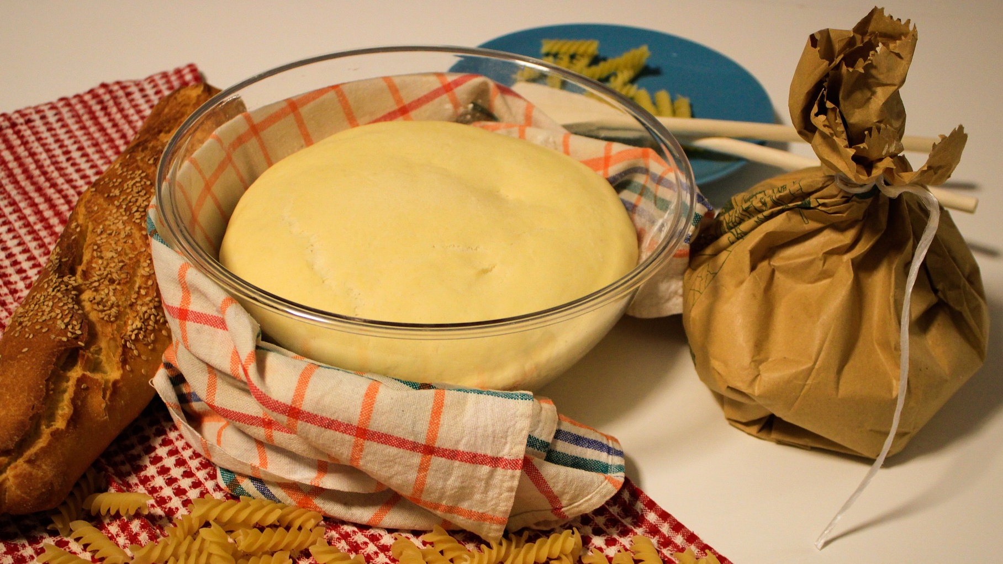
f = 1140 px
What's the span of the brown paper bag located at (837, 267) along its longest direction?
Roughly 20.5 cm
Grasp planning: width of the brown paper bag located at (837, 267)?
Roughly 13.6 cm
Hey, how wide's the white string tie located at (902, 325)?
Roughly 0.4 cm
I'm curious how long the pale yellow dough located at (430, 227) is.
Roughly 18.9 cm
